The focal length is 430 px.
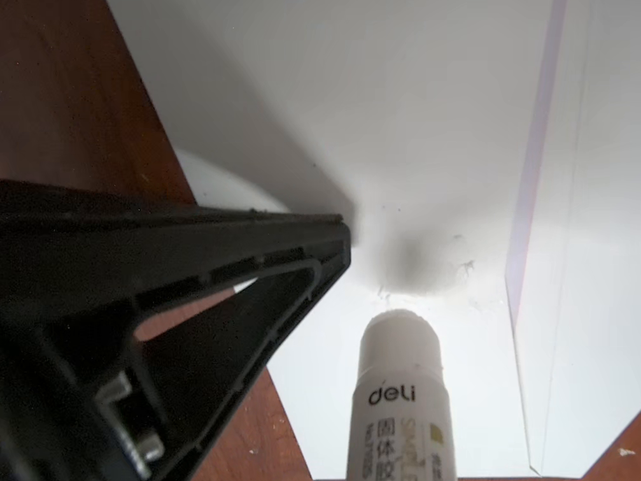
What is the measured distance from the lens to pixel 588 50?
9.4cm

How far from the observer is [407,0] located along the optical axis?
0.324 ft

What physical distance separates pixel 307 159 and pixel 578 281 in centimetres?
9.2

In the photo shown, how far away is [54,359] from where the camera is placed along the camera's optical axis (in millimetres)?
75

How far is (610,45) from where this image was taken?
92 mm

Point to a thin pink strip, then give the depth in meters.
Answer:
(539, 115), 0.103 meters

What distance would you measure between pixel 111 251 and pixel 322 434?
0.136 meters

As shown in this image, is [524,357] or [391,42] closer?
[391,42]

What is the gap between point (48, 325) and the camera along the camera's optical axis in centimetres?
7.5

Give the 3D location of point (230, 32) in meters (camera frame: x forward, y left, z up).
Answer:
(0.112, 0.020, 0.046)

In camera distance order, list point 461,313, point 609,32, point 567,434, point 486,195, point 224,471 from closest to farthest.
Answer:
point 609,32, point 486,195, point 461,313, point 567,434, point 224,471

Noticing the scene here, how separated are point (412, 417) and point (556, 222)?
70 mm

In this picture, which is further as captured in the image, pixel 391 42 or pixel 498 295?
pixel 498 295

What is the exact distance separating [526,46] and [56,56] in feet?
0.381

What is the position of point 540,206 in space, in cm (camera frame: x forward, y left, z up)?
(11.6, -6.4, 0.9)

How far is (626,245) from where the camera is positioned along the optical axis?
0.380ft

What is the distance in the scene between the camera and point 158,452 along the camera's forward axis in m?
0.101

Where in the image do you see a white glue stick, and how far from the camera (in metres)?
[402,421], 0.091 metres

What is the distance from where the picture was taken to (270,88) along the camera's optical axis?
0.117 meters
